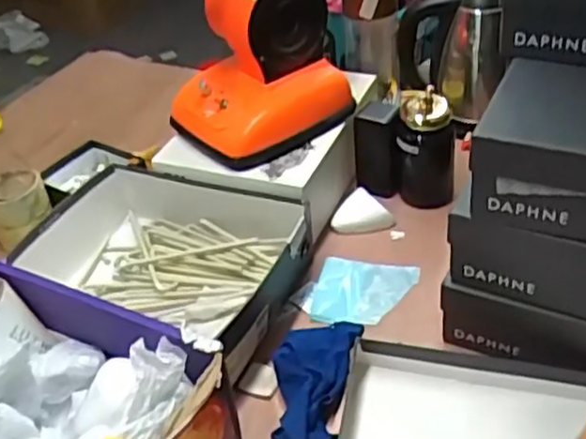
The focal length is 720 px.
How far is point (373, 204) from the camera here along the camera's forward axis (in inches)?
38.78

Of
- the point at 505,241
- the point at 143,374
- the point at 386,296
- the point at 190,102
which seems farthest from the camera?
the point at 190,102

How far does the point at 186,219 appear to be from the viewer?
0.98 metres

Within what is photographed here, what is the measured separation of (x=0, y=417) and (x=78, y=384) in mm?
96

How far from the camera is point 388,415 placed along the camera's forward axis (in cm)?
72.4

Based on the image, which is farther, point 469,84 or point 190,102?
point 469,84

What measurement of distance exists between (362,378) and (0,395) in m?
0.35

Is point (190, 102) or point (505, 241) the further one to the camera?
point (190, 102)

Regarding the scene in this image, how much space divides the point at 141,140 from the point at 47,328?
0.55 meters

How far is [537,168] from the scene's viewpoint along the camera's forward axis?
0.61m

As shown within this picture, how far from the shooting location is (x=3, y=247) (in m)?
1.04

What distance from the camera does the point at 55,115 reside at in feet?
4.08

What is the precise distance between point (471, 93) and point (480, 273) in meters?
0.50

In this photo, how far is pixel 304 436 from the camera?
711 millimetres

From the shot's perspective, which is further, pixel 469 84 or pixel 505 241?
pixel 469 84

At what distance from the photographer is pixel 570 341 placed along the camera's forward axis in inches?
27.91

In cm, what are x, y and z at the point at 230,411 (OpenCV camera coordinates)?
(-6.0, 18.3, 68.6)

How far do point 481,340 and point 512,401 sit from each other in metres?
0.08

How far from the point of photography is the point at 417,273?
0.90m

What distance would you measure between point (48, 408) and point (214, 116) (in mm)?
409

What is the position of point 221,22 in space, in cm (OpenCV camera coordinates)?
(-9.7, -26.6, 96.9)

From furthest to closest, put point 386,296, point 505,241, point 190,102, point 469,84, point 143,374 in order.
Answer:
1. point 469,84
2. point 190,102
3. point 386,296
4. point 505,241
5. point 143,374

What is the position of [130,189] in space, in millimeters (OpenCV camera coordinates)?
(-220, -41, 976)
